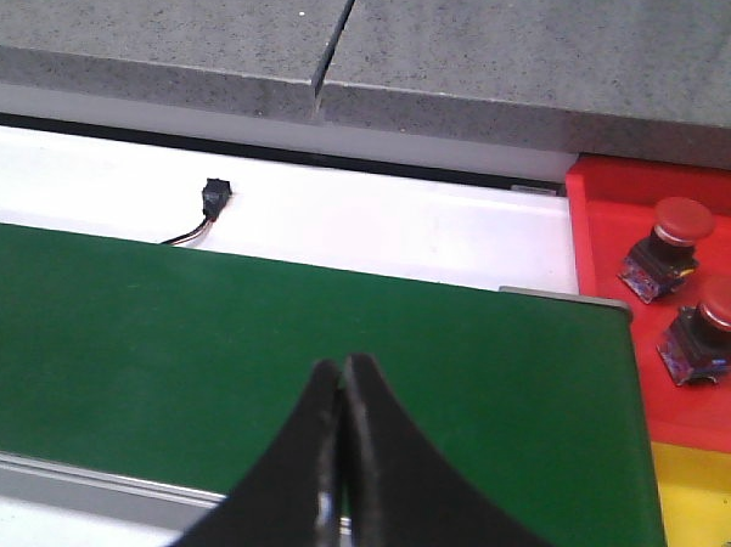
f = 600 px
(1) If this photo were printed as a transparency, would the yellow tray near [695, 477] appear on the right or left when viewed face-up? Answer in JSON.
Solution: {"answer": "right"}
(2) In an unaltered print of this photo, which half, left or right, should you tell a friend to check for the part of the yellow tray near [695, 477]? Answer in JSON.
Solution: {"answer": "right"}
